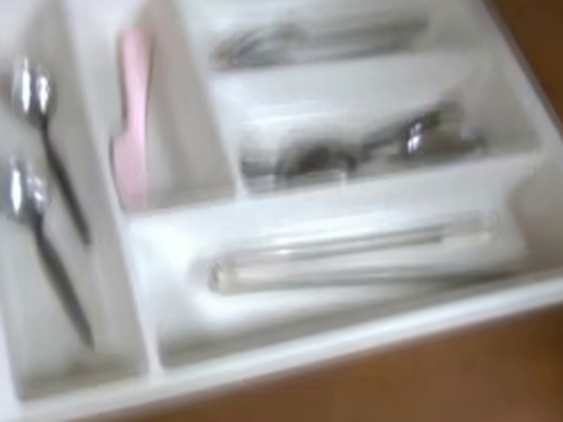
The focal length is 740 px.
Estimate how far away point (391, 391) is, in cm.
47.8
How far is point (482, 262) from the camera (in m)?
0.531
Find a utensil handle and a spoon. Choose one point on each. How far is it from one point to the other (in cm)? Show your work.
Utensil handle: pixel (64, 289), depth ~ 46.2 cm
Spoon: pixel (19, 187), depth ~ 47.8 cm
Offset in the image plane ~ 7.3 cm
Depth offset = 47.8 - 46.2 = 1.6 cm
Distance = sqrt(offset in the image plane**2 + depth offset**2) = sqrt(7.3**2 + 1.6**2) = 7.5 cm
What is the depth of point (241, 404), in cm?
45.3
